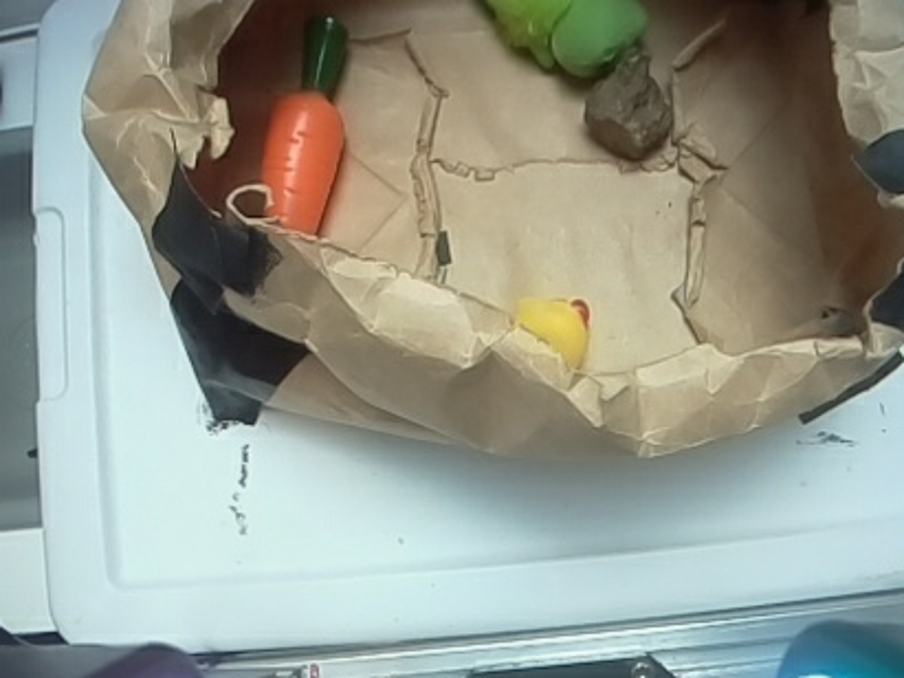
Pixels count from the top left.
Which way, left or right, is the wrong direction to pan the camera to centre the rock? Left.
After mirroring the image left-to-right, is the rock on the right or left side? Left.
